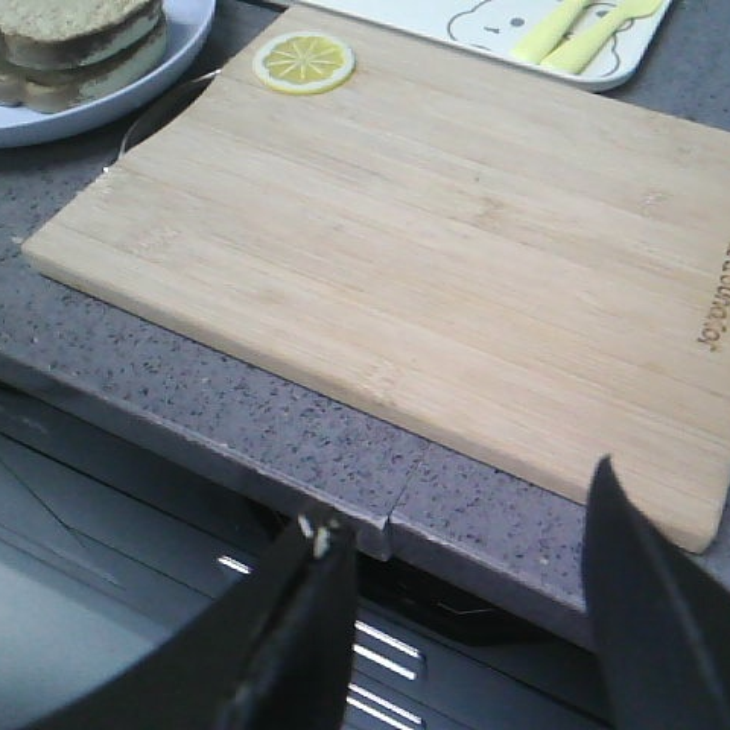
[request] How far should I advance the hand so its fingertips are level with the cutting board at (526, 266)? Report lengths in centimetres. Round it. Digits only.
[reply] 24
[request] how far from the bread at (34, 34) are the gripper tips right now
Report lengths in centimetres. Round it. Digits only.
[reply] 41
[request] Which direction, left or right, aligns the end effector with the cutting board at (526, 266)?
[reply] right
